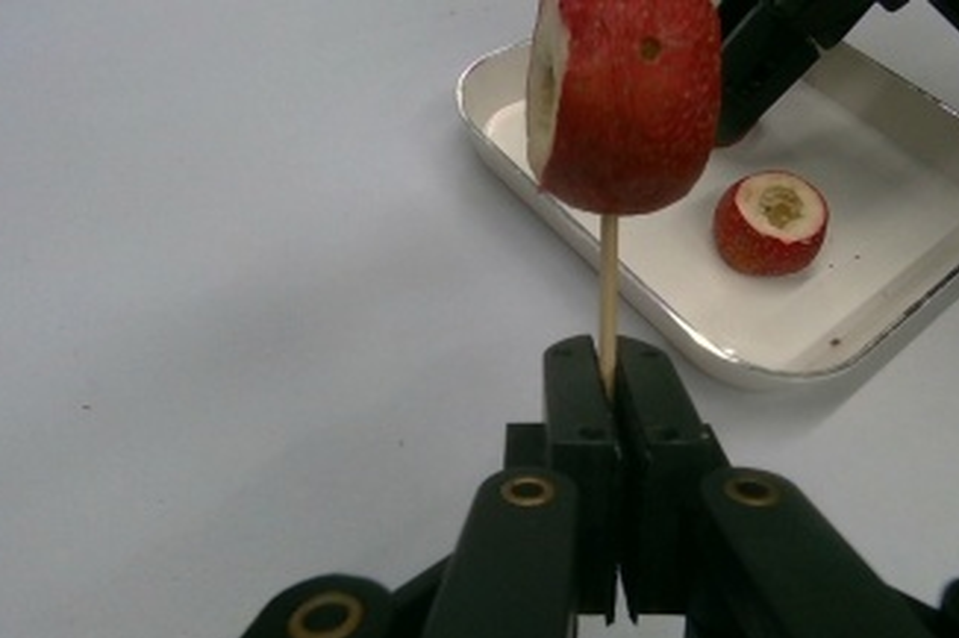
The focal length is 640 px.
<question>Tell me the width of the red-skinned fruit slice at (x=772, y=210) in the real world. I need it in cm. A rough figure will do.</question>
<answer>I'd estimate 3 cm.</answer>
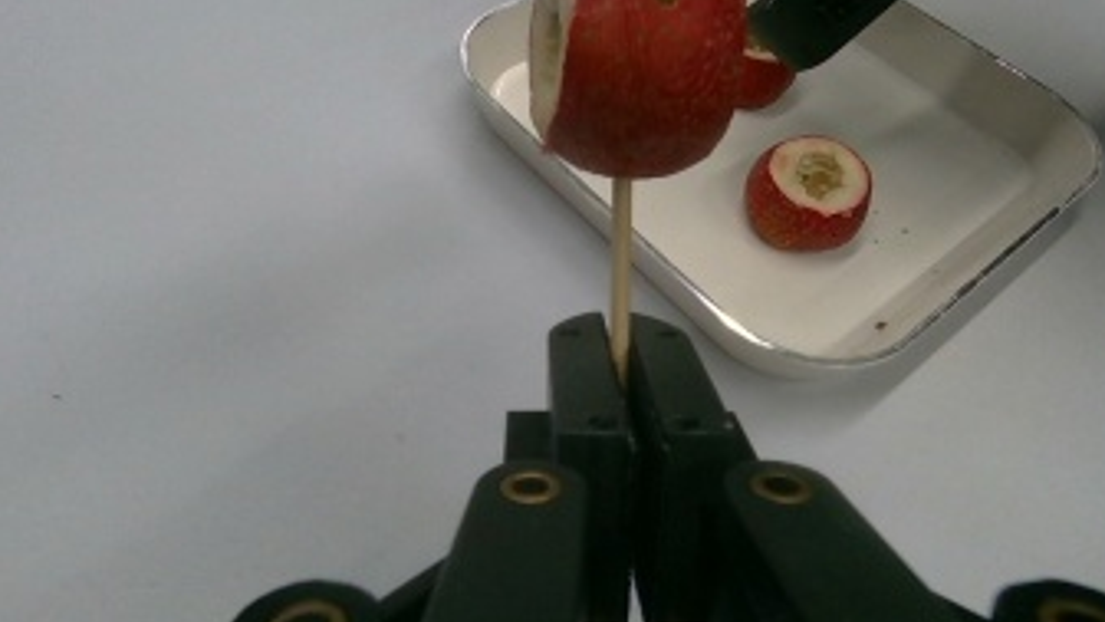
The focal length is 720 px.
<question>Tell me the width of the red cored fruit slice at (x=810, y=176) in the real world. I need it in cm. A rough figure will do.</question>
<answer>I'd estimate 3 cm.</answer>
